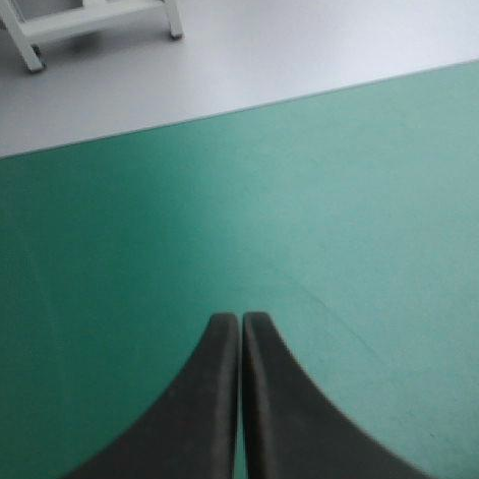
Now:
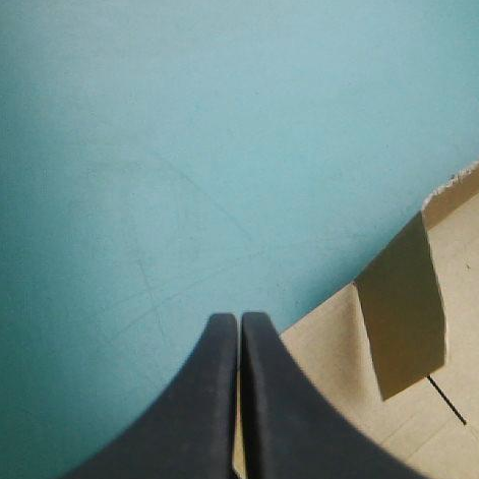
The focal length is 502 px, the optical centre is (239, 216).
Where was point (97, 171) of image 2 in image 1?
[239, 293]
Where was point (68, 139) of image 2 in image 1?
[218, 265]
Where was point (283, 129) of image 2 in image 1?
[416, 249]
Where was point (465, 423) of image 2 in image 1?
out of view
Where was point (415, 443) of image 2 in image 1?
out of view
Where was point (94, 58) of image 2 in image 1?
[242, 194]
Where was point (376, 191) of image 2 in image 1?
out of view
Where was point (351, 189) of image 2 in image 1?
out of view
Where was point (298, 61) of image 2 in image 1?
[432, 181]
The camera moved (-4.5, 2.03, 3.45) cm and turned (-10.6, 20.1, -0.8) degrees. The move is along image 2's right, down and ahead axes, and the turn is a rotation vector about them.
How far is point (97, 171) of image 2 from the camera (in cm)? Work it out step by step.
Same point in image 1: (239, 293)
Lens distortion: small
Corrected for the turn = (239, 293) rotated by (10.6, -20.1, 0.8) degrees = (55, 199)
Shift in x = 55 - 97 = -42 px
Pixels from centre = 55 - 239 = -184 px
Depth = (focal length * move right - pixels from centre * move ahead) / shift = (502 * (-4.5) - (-184) * 3.45) / (-42) = (-2259 - (-634.8)) / (-42) = -1624.2 / (-42) = 38.7 cm
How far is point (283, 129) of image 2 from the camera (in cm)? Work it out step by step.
Same point in image 1: (416, 249)
Lens distortion: small
Corrected for the turn = (416, 249) rotated by (10.6, -20.1, 0.8) degrees = (233, 157)
Shift in x = 233 - 283 = -50 px
Pixels from centre = 233 - 239 = -6 px
Depth = (focal length * move right - pixels from centre * move ahead) / shift = (502 * (-4.5) - (-6) * 3.45) / (-50) = (-2259 - (-20.7)) / (-50) = -2238.3 / (-50) = 44.8 cm
